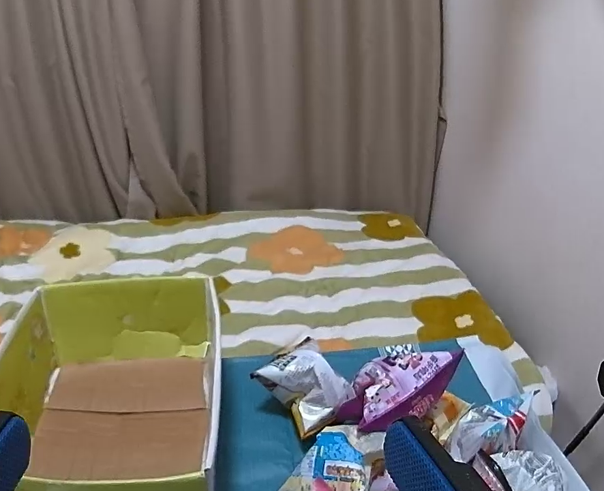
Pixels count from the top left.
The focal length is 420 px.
Q: distance from camera to pixel (0,157), in meters? Roughly is fine. Return JSON.
A: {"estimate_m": 1.3}
Q: distance from camera to pixel (45,224), in meters? Roughly is fine. Return JSON.
A: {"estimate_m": 1.4}
Q: distance from camera to pixel (186,489), in meters? Roughly is fine. Return JSON.
A: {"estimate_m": 0.3}
Q: distance from camera to pixel (94,288), in meters? Roughly is fine. Return JSON.
A: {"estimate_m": 0.5}
Q: distance from camera to pixel (176,59), in meters? Roughly is fine. Return JSON.
A: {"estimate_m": 1.3}
Q: distance from camera to pixel (236,64), in meters? Roughly is fine. Return JSON.
A: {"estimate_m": 1.4}
